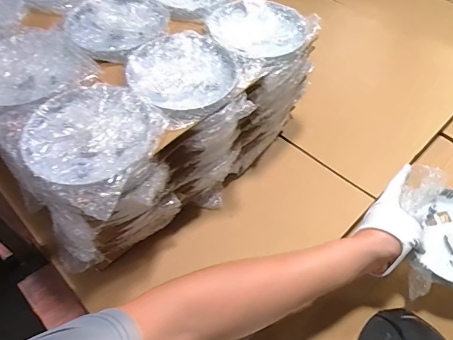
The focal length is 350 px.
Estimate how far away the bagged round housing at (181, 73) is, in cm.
44.6
